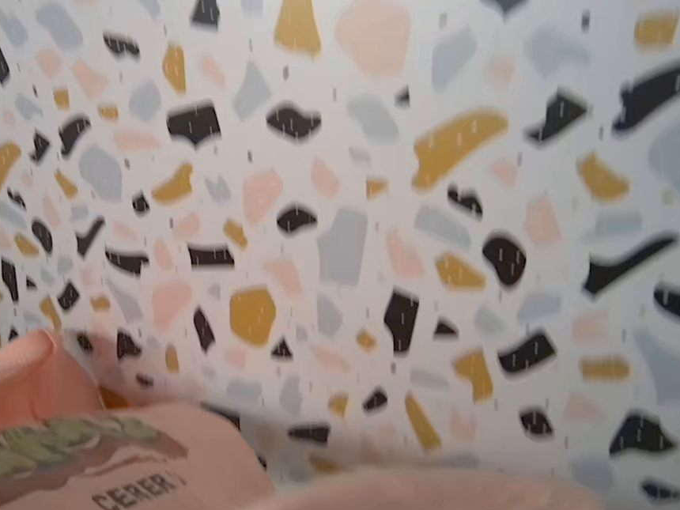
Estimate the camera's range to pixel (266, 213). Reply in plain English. 49.8 cm from the camera.
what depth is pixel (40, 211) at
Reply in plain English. 57.3 cm, roughly.
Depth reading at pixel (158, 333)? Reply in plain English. The depth is 57.5 cm.
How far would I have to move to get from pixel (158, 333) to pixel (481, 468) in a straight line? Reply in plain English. Around 34.8 cm, point to point.
